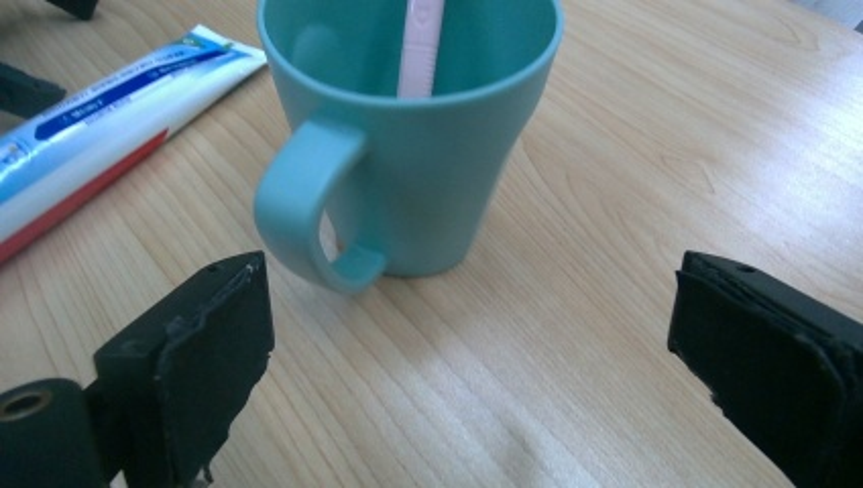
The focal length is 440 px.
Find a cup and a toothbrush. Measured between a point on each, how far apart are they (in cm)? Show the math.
Cup: at (428, 131), depth ≈ 10.9 cm
Toothbrush: at (420, 47), depth ≈ 15.1 cm
Offset across the image ≈ 4.0 cm
Depth offset = 15.1 - 10.9 = 4.2 cm
Straight-line distance = √(offset across the image² + depth offset²) = √(4.0² + 4.2²) = 5.8 cm
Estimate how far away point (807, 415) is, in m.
0.061
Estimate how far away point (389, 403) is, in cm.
16.3
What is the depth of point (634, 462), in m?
0.155
